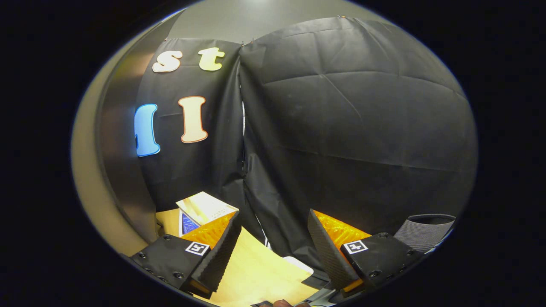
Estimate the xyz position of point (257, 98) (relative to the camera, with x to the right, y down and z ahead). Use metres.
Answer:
(-0.087, -0.364, 0.684)

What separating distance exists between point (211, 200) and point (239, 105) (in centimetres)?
66.9

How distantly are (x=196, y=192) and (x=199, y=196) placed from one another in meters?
0.189

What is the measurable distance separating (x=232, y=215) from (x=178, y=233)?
550mm

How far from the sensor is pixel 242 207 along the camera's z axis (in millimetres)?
878

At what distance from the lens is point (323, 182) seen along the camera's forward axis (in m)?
0.543

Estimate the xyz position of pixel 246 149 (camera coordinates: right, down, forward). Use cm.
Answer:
(-17.5, -5.5, 86.9)

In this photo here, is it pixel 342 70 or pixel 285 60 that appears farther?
pixel 285 60

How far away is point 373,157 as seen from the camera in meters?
0.376

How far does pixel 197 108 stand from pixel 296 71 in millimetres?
570

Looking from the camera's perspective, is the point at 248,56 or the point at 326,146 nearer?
the point at 326,146

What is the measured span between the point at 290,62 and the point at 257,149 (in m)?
0.593

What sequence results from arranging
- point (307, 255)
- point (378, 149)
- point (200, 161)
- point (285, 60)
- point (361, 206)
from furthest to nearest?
point (307, 255)
point (200, 161)
point (285, 60)
point (361, 206)
point (378, 149)

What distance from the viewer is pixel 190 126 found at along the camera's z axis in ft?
2.059

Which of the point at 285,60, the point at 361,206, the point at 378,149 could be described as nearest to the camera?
the point at 378,149

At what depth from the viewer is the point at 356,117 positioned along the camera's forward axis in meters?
0.384

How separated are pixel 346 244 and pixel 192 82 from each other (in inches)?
36.27

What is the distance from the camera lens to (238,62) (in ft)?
2.484

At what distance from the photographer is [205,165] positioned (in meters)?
0.742

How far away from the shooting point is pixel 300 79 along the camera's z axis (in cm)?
47.9

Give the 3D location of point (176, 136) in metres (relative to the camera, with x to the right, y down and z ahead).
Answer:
(-0.510, -0.120, 0.569)

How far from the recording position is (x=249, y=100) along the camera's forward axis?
0.737 meters

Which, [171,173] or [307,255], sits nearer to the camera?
[171,173]
